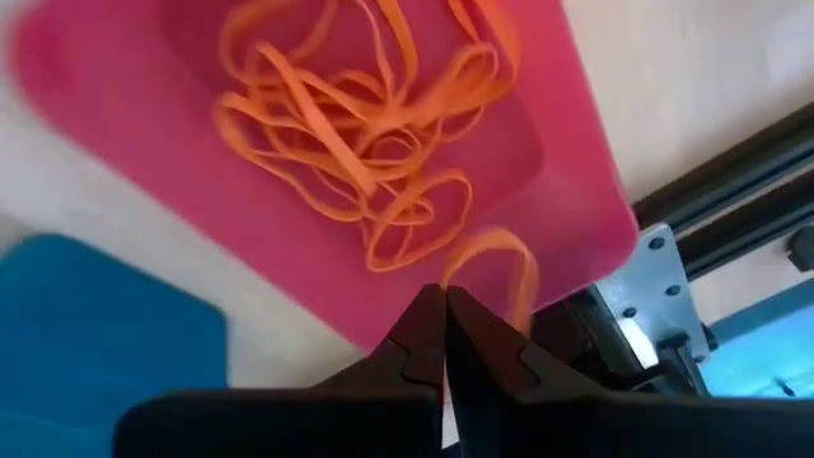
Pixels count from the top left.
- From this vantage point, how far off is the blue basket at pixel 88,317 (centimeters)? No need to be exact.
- 18 cm
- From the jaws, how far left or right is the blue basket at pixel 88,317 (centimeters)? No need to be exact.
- 15 cm left
